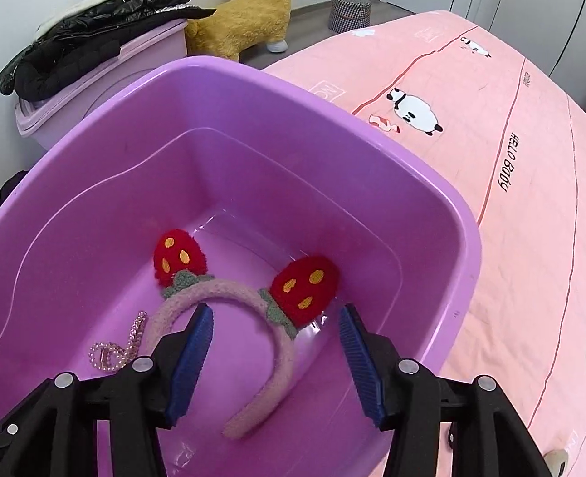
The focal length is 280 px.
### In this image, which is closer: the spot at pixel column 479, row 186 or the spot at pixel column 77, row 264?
Comparing the spot at pixel column 479, row 186 and the spot at pixel column 77, row 264, the smaller distance from the camera belongs to the spot at pixel column 77, row 264.

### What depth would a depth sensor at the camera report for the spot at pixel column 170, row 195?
The distance from the camera to the spot at pixel column 170, row 195 is 255 mm.

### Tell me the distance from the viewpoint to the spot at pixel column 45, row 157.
From the viewpoint of this photo, the spot at pixel column 45, row 157 is 128 mm away.

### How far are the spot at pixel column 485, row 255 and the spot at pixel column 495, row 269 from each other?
Measured in 3D, the distance from the spot at pixel column 485, row 255 to the spot at pixel column 495, row 269 is 26 mm.

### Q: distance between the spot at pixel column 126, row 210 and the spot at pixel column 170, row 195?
From the spot at pixel column 126, row 210 to the spot at pixel column 170, row 195 it is 50 mm.

